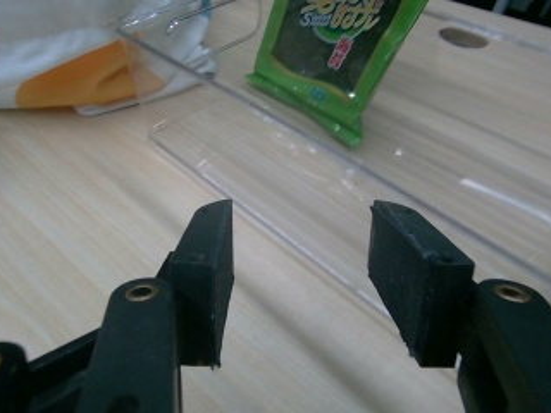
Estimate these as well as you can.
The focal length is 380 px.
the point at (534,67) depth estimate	35cm
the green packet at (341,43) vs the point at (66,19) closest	the point at (66,19)
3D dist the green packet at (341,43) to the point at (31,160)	22cm
